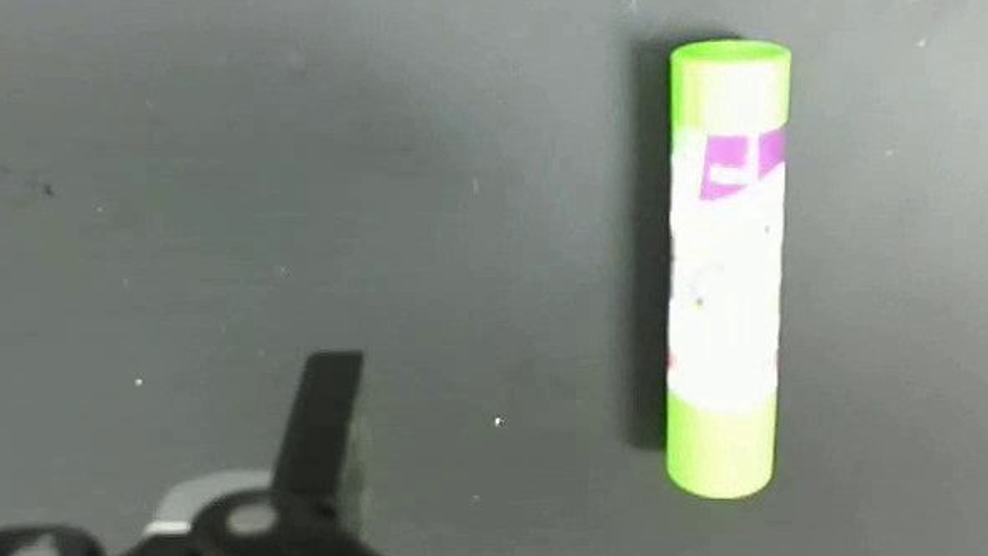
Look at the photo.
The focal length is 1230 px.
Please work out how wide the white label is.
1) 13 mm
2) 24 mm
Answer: 2
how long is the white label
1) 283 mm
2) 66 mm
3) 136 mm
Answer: 2
